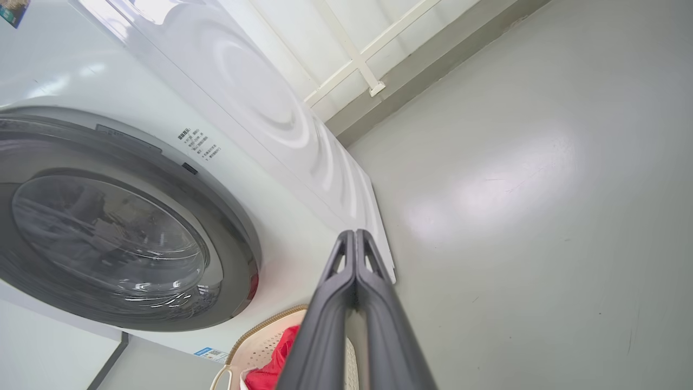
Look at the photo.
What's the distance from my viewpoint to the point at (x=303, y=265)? 0.528m
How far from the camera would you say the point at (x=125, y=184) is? 0.354m
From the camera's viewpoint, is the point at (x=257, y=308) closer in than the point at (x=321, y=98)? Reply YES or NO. YES
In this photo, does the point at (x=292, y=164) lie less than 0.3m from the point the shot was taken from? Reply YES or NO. NO
